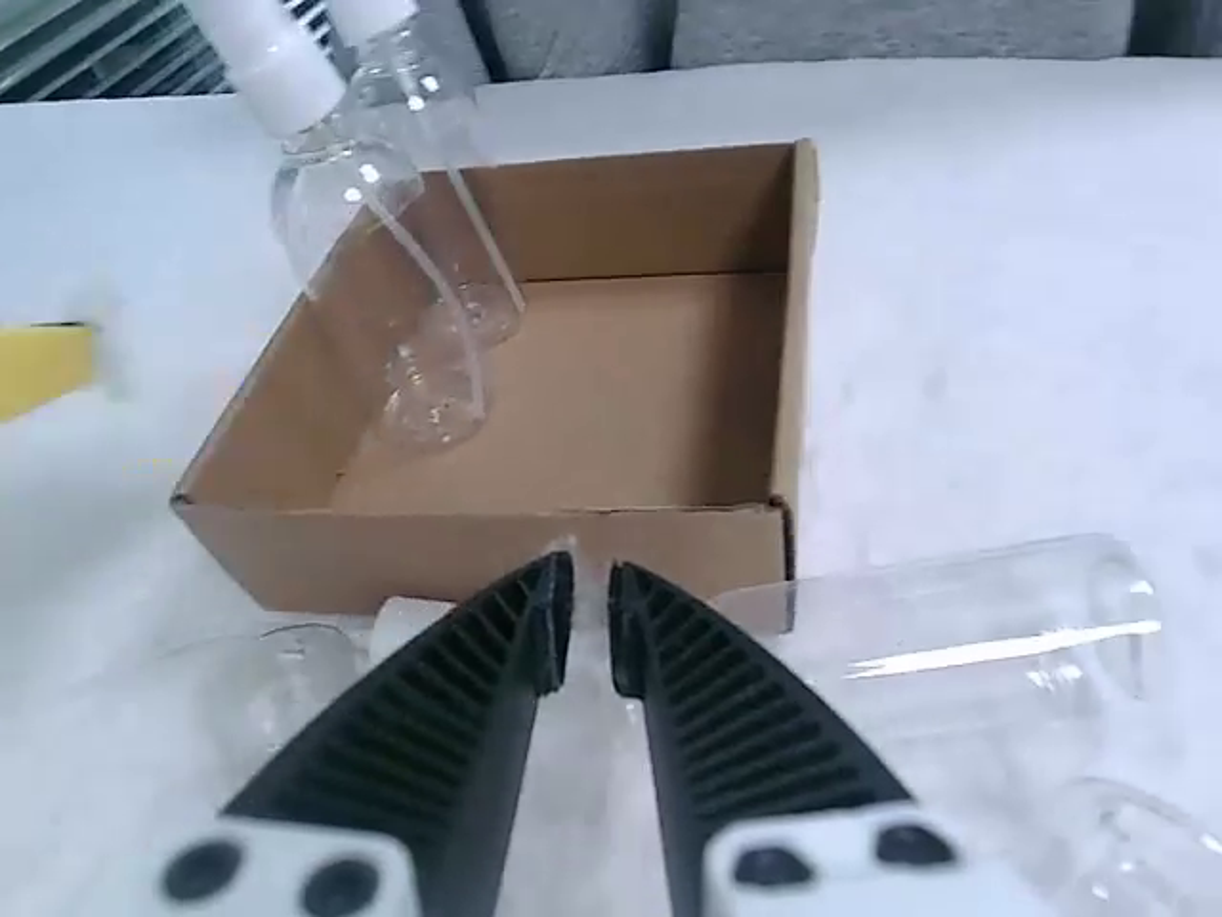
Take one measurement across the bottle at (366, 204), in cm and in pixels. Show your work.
Real span ≈ 4.2 cm
Opposite edges: (280, 238), (421, 184)
Span in the image = √((421 − 280)² + (238 − 184)²) = 151 px
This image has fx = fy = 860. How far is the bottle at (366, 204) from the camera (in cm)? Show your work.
Distance = focal length × real span ÷ span in the image = 860 × 4.2 ÷ 151 = 23.9 cm
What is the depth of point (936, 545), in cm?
24.7
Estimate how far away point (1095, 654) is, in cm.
21.7
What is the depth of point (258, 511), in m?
0.22
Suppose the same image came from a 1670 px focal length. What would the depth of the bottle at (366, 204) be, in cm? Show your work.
Distance = focal length × real span ÷ span in the image = 1670 × 4.2 ÷ 151 = 46.5 cm
